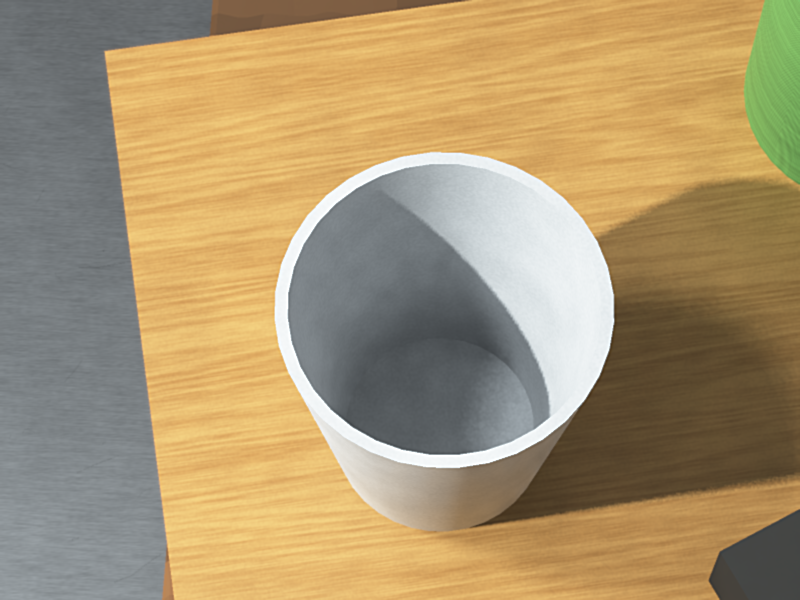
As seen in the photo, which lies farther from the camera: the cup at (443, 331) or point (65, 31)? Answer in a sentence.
I'd go with point (65, 31).
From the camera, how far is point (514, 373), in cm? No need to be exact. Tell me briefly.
Looks like 72 cm.
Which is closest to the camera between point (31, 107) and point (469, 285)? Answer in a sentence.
Point (469, 285) is the nearer one.
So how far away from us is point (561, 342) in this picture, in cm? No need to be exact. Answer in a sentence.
Its depth is about 67 cm.
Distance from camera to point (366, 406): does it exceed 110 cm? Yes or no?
No
